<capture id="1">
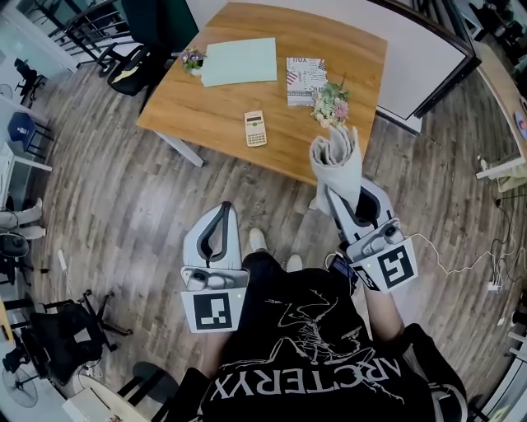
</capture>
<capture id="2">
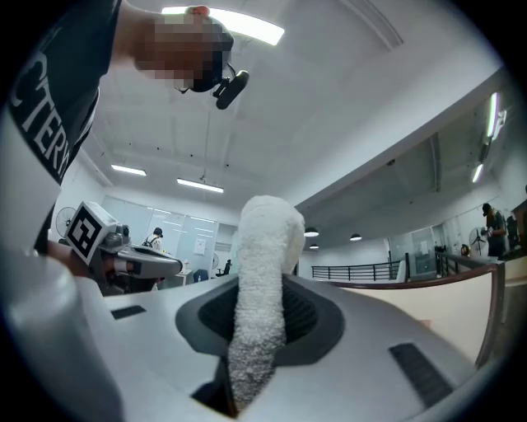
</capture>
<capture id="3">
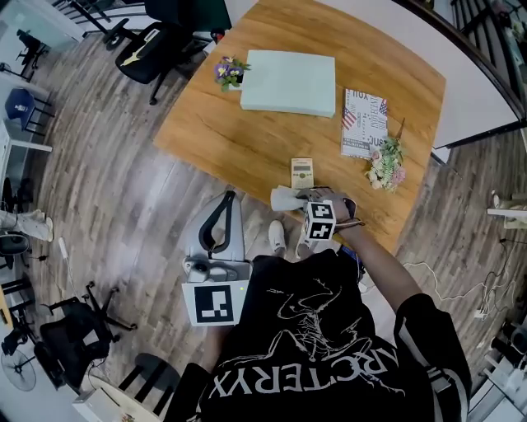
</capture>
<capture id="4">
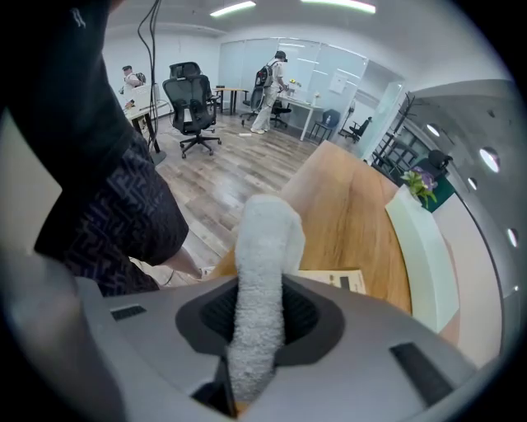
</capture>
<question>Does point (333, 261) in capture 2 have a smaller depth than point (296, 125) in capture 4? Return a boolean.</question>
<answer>False</answer>
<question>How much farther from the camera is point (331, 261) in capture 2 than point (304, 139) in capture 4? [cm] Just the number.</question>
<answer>389</answer>
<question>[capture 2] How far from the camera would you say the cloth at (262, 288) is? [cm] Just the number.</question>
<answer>8</answer>
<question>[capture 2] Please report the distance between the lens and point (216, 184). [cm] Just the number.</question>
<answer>403</answer>
